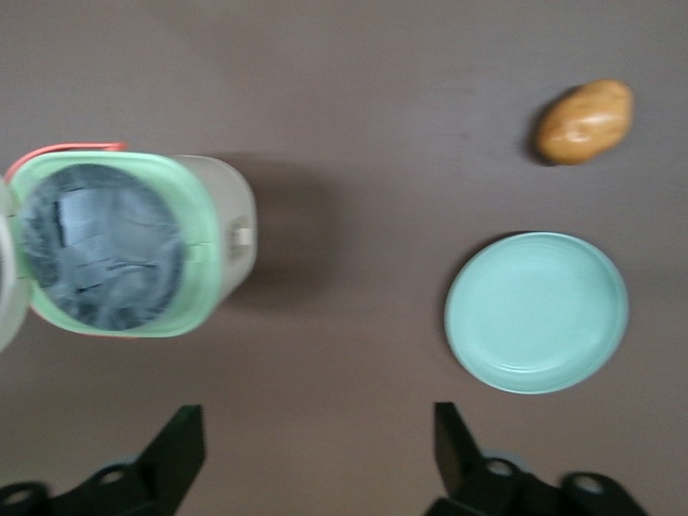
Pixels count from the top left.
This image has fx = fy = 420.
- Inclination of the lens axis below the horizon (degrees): 76
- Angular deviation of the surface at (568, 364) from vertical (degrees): 69
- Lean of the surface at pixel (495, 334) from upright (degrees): 88
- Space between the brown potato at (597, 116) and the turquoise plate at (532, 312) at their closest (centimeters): 7.6
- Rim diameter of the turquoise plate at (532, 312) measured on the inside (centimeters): 18.6
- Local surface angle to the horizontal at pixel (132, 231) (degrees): 8
